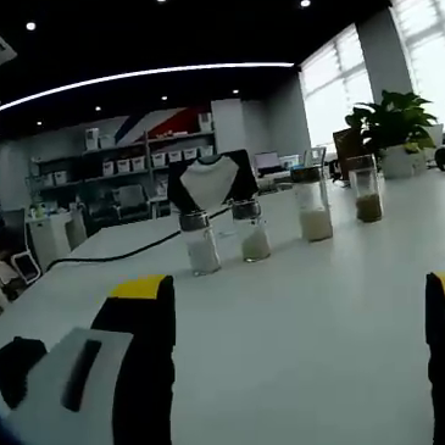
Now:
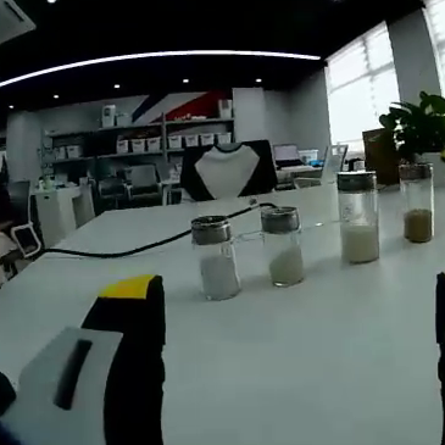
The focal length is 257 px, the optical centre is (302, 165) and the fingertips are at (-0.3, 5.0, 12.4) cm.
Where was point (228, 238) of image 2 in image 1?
[207, 225]
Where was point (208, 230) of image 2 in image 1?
[192, 219]
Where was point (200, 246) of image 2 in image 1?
[187, 233]
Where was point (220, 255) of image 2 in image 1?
[203, 240]
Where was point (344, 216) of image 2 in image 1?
[301, 203]
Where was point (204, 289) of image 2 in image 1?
[192, 267]
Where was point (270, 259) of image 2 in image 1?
[241, 240]
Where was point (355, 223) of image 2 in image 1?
[311, 209]
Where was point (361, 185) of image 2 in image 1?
[313, 177]
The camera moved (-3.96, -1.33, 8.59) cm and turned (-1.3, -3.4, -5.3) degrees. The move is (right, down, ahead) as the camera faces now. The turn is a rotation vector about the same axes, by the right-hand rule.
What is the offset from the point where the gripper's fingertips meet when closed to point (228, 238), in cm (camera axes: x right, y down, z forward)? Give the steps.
Match in image 1: (207, 225)
Lens distortion: small
Without the rotation = (207, 225) rotated by (1.3, 3.4, 5.3) degrees = (220, 210)
Shift in y = 210 - 238 = -28 px
Pixels from centre = 210 - 165 = 45 px
Depth = (focal length * move down - pixels from centre * move ahead) / shift = (257 * (-1.33) - 45 * 8.59) / (-28) = (-341.81 - 386.55) / (-28) = -728.36 / (-28) = 26.0 cm
Right of the camera: about -7.9 cm
Down from the camera: about 7.8 cm
From the fingertips = (right, down, depth) - fingertips = (-7.9, 7.8, 26.0) - (-0.3, 5.0, 12.4) = (-7.6, 2.8, 13.6) cm
Would the fingertips close on that exact spot? no
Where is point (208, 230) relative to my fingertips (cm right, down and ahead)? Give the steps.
Match in image 1: (192, 219)
Lens distortion: significant, but it mostly cancels in the depth
Without the rotation = (192, 219) rotated by (1.3, 3.4, 5.3) degrees = (206, 202)
Shift in y = 202 - 230 = -28 px
Pixels from centre = 202 - 165 = 37 px
Depth = (focal length * move down - pixels from centre * move ahead) / shift = (257 * (-1.33) - 37 * 8.59) / (-28) = (-341.81 - 317.83) / (-28) = -659.64 / (-28) = 23.6 cm
Right of the camera: about -9.2 cm
Down from the camera: about 6.5 cm
From the fingertips = (right, down, depth) - fingertips = (-9.2, 6.5, 23.6) - (-0.3, 5.0, 12.4) = (-8.9, 1.5, 11.2) cm
Would the fingertips close on that exact spot? no
